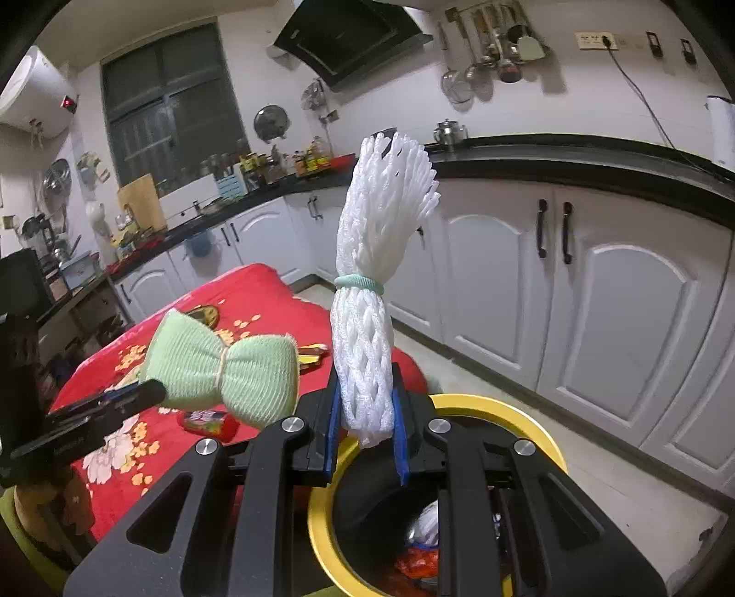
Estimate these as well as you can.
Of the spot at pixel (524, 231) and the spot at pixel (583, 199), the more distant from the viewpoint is the spot at pixel (524, 231).
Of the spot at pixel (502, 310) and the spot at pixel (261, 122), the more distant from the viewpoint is the spot at pixel (261, 122).
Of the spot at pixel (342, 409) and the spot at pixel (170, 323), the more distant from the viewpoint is the spot at pixel (170, 323).
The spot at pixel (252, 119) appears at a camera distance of 71 inches.
